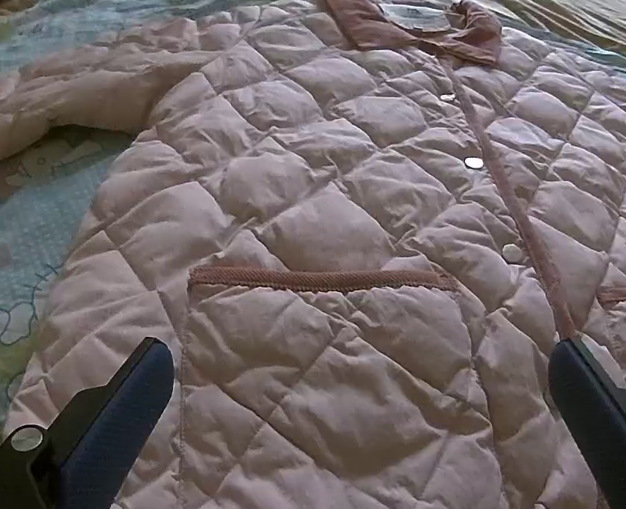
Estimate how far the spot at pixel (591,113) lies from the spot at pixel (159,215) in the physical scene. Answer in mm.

442 millimetres

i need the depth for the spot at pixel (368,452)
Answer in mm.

188 millimetres

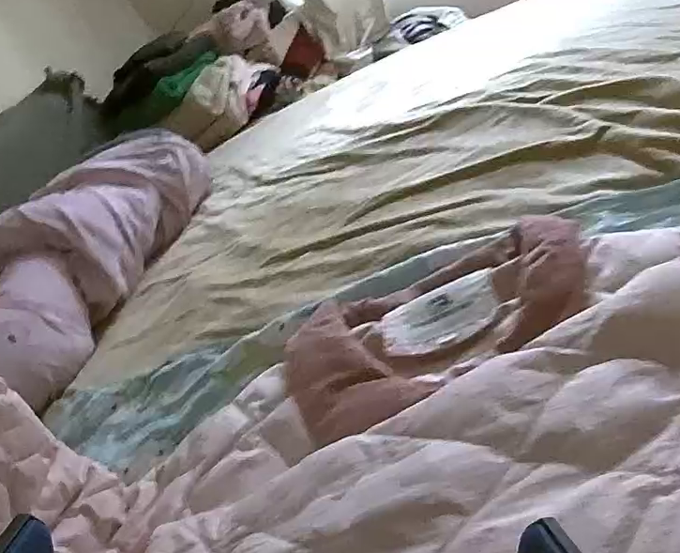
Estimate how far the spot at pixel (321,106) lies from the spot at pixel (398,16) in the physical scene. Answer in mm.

1140 millimetres

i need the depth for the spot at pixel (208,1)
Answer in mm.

2610 millimetres

